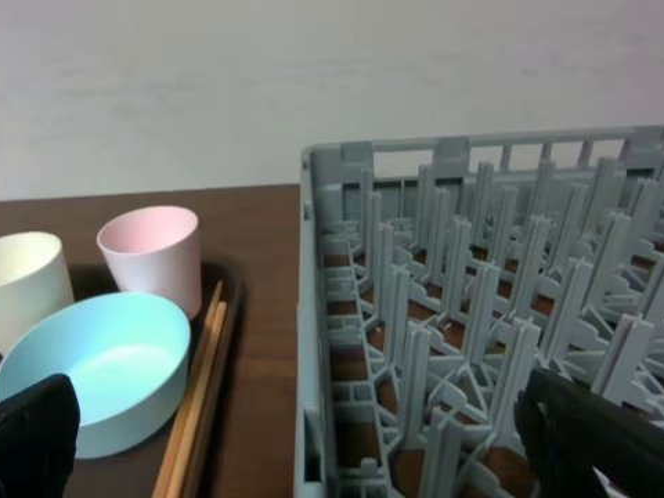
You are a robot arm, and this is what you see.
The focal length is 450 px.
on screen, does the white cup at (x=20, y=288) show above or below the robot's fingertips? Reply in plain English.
The white cup at (x=20, y=288) appears above the robot's fingertips in the image.
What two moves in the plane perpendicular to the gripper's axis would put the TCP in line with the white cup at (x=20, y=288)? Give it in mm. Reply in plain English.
The sideways and vertical offset from the gripper's axis to the white cup at (x=20, y=288) is 183 millimeters to the left and 78 millimeters down.
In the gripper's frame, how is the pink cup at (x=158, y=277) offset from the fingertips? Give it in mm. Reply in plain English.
The TCP reaches the pink cup at (x=158, y=277) after a tool-frame translation of 99 millimeters to the left, 87 millimeters down and 220 millimeters forward.
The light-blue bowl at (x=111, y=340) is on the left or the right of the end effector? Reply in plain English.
left
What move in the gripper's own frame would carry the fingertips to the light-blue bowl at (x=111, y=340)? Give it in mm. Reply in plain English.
It's 135 millimeters to the left, 132 millimeters down and 203 millimeters forward in the gripper's frame.
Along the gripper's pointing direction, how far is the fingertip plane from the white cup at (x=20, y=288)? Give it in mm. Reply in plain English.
188 millimeters from the fingertips.
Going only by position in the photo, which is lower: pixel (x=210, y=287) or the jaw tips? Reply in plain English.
The jaw tips are lower in the photo.
